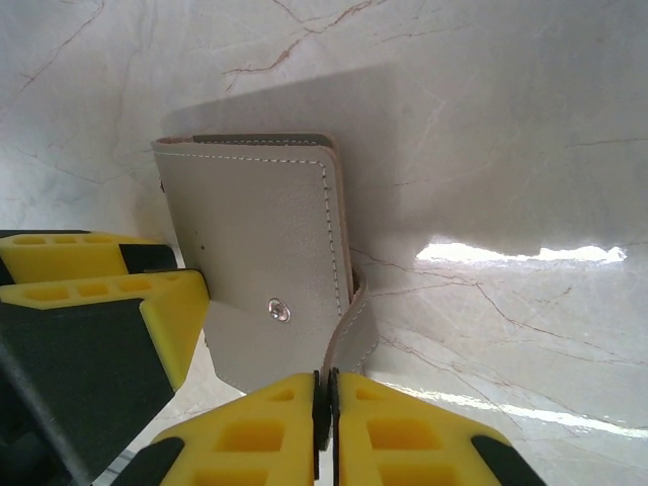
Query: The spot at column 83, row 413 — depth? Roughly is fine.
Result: ~0.11 metres
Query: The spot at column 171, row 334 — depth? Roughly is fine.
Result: ~0.13 metres
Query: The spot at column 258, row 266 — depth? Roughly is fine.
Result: ~0.13 metres
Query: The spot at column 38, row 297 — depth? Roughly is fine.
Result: ~0.11 metres
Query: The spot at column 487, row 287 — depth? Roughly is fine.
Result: ~0.12 metres
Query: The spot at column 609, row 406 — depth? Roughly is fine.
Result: ~0.12 metres
